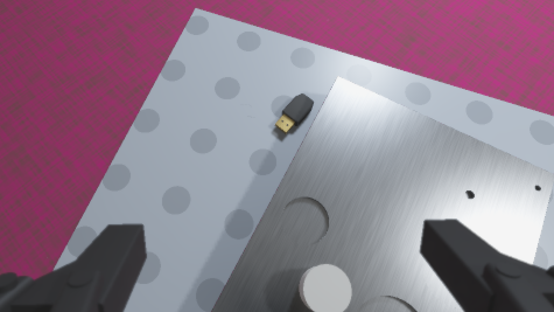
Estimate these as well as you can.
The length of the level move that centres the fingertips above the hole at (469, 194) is 6 inches.
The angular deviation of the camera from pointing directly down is 19°.
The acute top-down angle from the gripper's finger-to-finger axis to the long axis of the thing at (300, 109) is 48°.
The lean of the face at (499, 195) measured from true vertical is 90°.
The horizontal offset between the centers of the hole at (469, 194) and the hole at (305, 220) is 5 inches.
